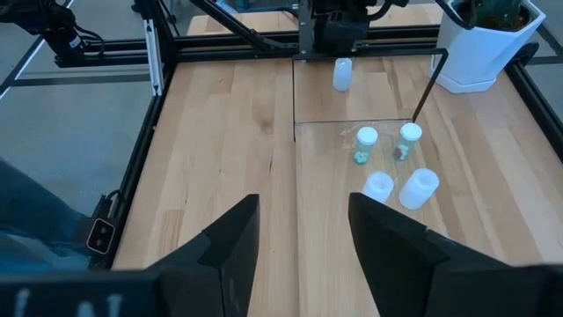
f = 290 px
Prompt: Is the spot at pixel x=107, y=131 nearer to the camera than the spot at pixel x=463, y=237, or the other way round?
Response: the spot at pixel x=463, y=237

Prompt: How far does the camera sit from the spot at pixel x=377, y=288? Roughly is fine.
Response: 3 inches

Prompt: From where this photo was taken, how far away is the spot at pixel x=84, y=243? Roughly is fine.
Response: 15 inches

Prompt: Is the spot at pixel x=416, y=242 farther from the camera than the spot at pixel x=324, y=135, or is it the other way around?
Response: the spot at pixel x=324, y=135

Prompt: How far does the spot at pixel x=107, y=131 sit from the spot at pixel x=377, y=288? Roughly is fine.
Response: 77 inches

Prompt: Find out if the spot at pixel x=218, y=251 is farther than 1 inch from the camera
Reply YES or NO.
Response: YES

